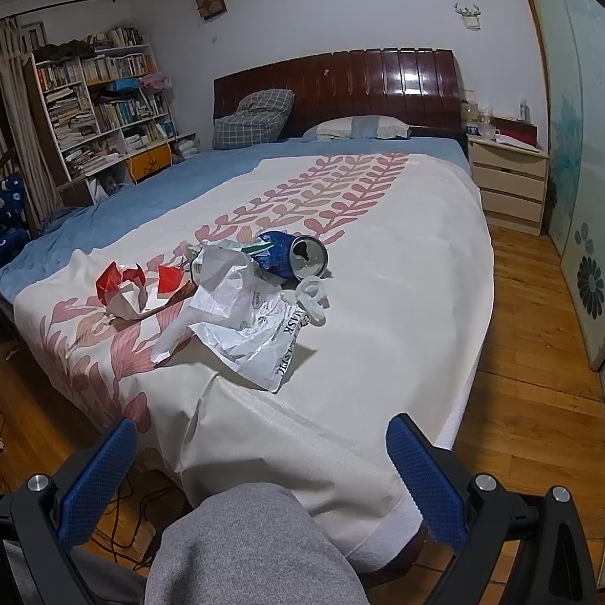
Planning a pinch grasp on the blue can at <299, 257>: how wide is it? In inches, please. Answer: Looks like 2.0 in.
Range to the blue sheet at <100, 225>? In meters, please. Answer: 1.062 m or so.
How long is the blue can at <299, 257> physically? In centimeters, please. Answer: I'd put the blue can at <299, 257> at 8.4 cm.
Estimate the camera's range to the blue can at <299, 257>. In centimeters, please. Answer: About 35.6 cm.
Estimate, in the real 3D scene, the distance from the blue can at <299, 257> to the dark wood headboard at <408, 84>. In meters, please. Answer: It's about 1.923 m.
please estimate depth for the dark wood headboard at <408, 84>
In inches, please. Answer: Roughly 52.2 in.
